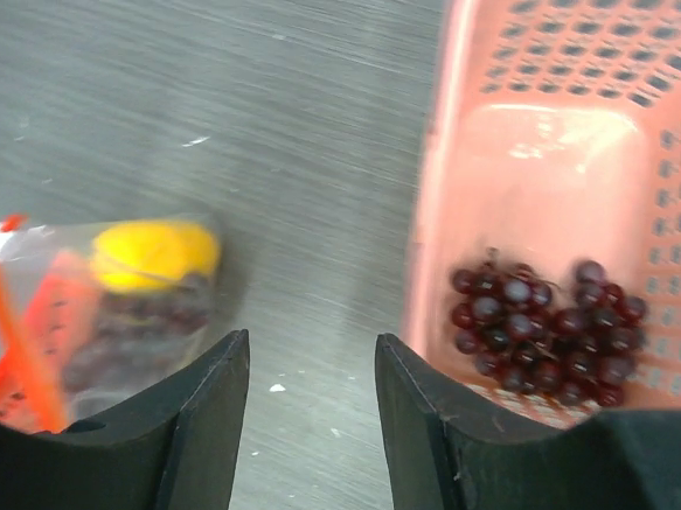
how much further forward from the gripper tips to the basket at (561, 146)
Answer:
Roughly 24.4 cm
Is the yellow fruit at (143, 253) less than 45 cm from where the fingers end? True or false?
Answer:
True
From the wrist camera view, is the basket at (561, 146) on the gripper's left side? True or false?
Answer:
False
